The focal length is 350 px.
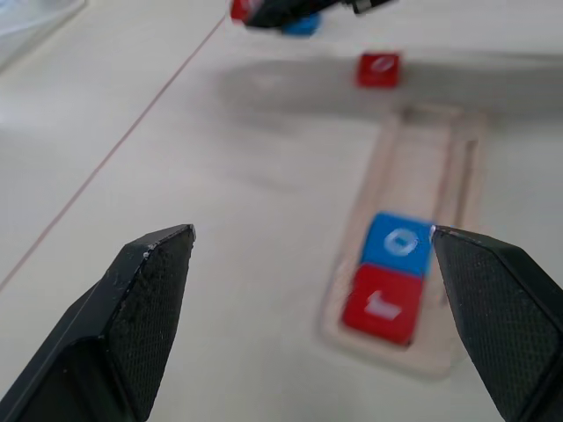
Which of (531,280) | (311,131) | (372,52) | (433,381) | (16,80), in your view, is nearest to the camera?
(531,280)

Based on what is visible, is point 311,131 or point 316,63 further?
point 316,63

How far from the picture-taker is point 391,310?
156mm

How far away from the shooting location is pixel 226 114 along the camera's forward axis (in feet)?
0.845

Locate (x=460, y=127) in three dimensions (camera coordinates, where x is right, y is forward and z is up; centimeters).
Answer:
(11.1, 21.4, 5.3)

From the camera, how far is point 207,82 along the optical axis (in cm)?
28.3

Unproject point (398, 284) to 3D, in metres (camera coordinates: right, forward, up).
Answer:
(0.055, 0.162, -0.034)

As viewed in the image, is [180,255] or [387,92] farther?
[387,92]

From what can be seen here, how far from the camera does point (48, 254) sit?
21.4cm

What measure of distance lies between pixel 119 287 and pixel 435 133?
20.6 cm

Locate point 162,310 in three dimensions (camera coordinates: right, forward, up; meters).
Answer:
(-0.026, 0.076, -0.022)

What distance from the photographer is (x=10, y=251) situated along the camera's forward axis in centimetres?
22.0

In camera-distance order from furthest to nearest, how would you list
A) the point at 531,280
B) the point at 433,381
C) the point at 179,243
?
the point at 433,381 → the point at 179,243 → the point at 531,280

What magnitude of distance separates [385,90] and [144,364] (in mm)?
236

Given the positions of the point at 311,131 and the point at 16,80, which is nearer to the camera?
the point at 311,131

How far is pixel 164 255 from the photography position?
0.080 metres

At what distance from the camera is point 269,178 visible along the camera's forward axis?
217mm

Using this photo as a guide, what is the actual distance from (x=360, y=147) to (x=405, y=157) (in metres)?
0.029

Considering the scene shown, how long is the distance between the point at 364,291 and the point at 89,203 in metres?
0.187

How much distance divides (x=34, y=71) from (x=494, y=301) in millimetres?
425

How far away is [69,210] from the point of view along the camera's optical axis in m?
0.231

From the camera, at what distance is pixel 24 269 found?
0.211 meters
